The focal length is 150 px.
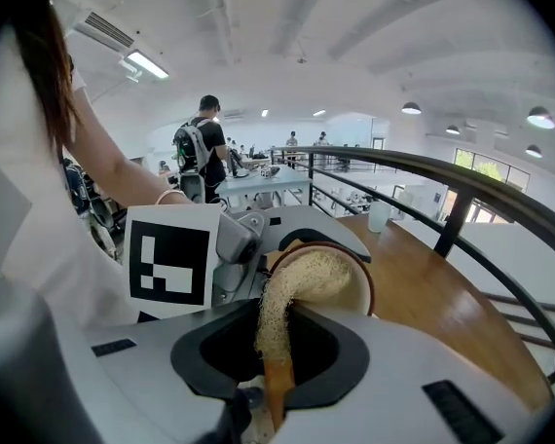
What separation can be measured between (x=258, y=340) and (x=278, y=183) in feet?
3.764

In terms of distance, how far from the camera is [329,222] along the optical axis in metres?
0.130

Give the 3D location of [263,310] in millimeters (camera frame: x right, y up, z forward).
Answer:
(-10, -61, 92)

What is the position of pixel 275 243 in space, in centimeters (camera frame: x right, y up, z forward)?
(-0.2, -1.9, 12.4)

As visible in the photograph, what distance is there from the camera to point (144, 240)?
72 mm

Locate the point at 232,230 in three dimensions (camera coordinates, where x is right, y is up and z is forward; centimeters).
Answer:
(-2.8, -0.5, 9.0)

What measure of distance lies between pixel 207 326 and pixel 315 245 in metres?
0.083

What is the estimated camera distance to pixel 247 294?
0.369 ft

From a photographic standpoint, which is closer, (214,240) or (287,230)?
(214,240)

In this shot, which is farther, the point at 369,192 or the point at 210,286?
the point at 369,192

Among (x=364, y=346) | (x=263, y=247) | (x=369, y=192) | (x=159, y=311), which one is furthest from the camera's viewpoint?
(x=369, y=192)

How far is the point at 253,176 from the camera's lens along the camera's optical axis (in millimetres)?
1425

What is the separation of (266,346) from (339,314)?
55 mm

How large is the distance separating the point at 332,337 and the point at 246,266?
7.8 centimetres

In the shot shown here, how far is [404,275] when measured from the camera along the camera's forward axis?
30.7 centimetres

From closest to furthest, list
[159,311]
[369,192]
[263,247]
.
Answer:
[159,311], [263,247], [369,192]

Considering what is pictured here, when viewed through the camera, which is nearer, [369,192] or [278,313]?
[278,313]

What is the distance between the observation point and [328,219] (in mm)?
130

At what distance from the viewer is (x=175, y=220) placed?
7.8cm

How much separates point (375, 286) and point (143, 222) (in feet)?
1.371

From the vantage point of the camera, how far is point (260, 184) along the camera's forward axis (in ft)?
3.799

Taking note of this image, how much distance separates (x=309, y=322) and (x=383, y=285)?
33.8 cm

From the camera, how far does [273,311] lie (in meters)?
0.091
